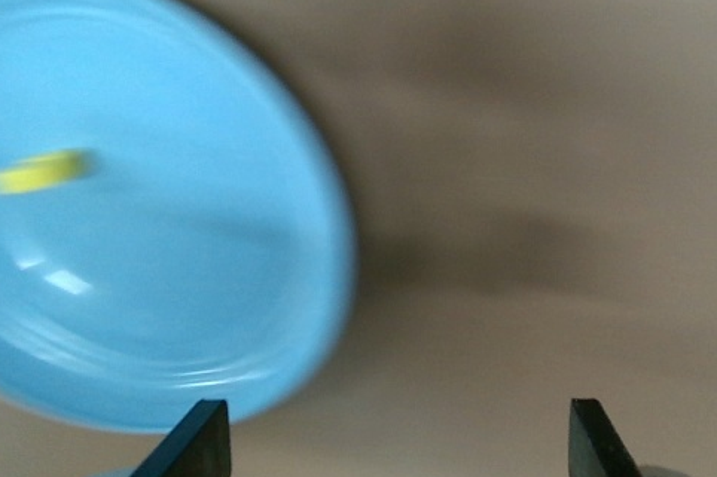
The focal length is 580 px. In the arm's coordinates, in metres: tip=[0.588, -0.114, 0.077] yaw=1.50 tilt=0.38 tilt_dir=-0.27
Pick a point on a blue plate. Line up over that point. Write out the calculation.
Blue plate: pixel (156, 223)
Going straight down, the gripper lands at: (426, 255)
Error right in the image ≈ -0.109 m
Error up in the image ≈ 0.017 m
Image right, in the arm's axes = (cos(yaw), sin(yaw)) = (cos(1.50), sin(1.50)) = (0.071, 0.997)
Image up, in the arm's axes = (-sin(yaw), cos(yaw)) = (-0.997, 0.071)
Move = error right * image right + error up * image up = -0.109 * (0.071, 0.997) + 0.017 * (-0.997, 0.071) = (-0.025, -0.107) m
Goal = tip + move = (0.588, -0.114) + (-0.025, -0.107) = (0.563, -0.221) m
Distance to move = sqrt((-0.025)^2 + (-0.107)^2) = 0.110 m
Already lined up (within 0.02 m)? 0.110 >= 0.02, so no
